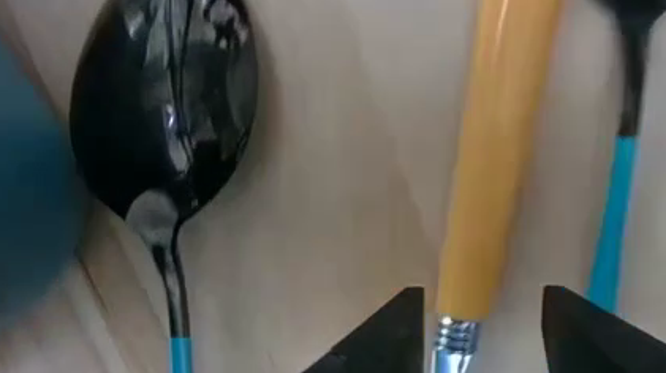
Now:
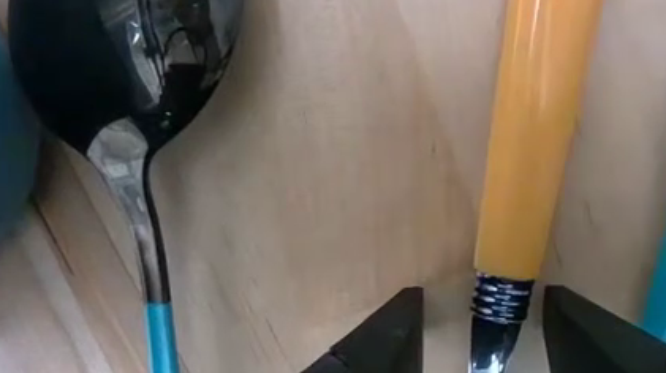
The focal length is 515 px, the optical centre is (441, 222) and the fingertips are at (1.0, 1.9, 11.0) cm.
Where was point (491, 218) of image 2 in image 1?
[450, 262]
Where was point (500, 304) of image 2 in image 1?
[457, 340]
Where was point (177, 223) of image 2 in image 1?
[198, 277]
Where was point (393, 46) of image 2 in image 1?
[374, 131]
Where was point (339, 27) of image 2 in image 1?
[332, 120]
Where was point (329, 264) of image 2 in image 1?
[321, 309]
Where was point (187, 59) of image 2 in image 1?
[210, 136]
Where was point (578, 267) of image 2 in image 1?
[519, 314]
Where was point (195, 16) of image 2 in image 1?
[217, 102]
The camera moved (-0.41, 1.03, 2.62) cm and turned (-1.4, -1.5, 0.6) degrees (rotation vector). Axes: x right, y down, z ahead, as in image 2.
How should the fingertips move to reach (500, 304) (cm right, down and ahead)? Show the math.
Same point in image 1: (457, 340)
Lens distortion: small
With the camera's turn undone = (457, 340) rotated by (1.4, 1.5, -0.6) degrees = (472, 327)
Shift in x = 472 - 500 = -28 px
Pixels from centre = 472 - 441 = 31 px
Depth = (focal length × move right - pixels from centre × move ahead) / shift = (515 × (-0.41) - 31 × 2.62) / (-28) = (-211.15 - 81.22) / (-28) = -292.37 / (-28) = 10.4 cm
Right of the camera = (x - centre x) × depth / focal length = (500 - 441) × 10.4 / 515 = 1.2 cm
Down from the camera = (y - centre y) × depth / focal length = (304 - 222) × 10.4 / 515 = 1.7 cm
Offset = (right, down, depth) - fingertips = (1.2, 1.7, 10.4) - (1.0, 1.9, 11.0) = (0.2, -0.2, -0.6) cm
Between the fingers? yes
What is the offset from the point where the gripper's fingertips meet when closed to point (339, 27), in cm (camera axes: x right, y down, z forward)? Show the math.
Same point in image 1: (332, 120)
Lens distortion: small
With the camera's turn undone = (332, 120) rotated by (1.4, 1.5, -0.6) degrees = (344, 109)
Shift in y = 109 - 27 = 82 px
Pixels from centre = 109 - 222 = -113 px
Depth = (focal length × move down - pixels from centre × move ahead) / shift = (515 × 1.03 - (-113) × 2.62) / 82 = (530.45 - (-296.06)) / 82 = 826.51 / 82 = 10.1 cm
Right of the camera = (x - centre x) × depth / focal length = (339 - 441) × 10.1 / 515 = -2.0 cm
Down from the camera = (y - centre y) × depth / focal length = (27 - 222) × 10.1 / 515 = -3.8 cm
Offset = (right, down, depth) - fingertips = (-2.0, -3.8, 10.1) - (1.0, 1.9, 11.0) = (-3.0, -5.7, -0.9) cm
Between the fingers? no
